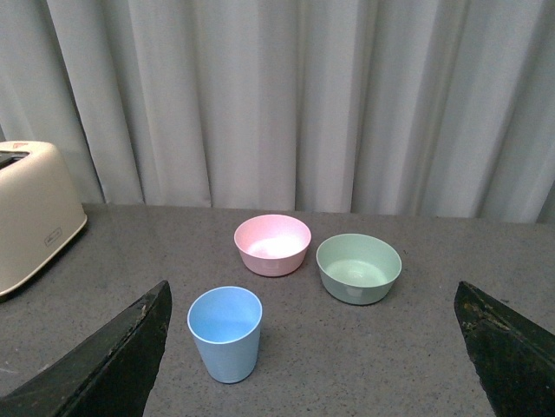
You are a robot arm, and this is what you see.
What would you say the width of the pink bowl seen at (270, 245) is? approximately 112 mm
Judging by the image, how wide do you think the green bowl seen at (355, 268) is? approximately 113 mm
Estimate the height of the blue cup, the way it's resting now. approximately 80 mm
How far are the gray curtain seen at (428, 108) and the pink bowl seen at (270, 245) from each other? approximately 368 mm
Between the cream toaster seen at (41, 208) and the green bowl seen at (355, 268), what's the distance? approximately 490 mm
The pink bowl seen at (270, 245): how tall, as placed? approximately 45 mm
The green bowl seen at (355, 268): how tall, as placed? approximately 43 mm
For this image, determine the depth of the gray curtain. approximately 605 mm
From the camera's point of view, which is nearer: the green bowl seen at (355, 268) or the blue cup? the blue cup
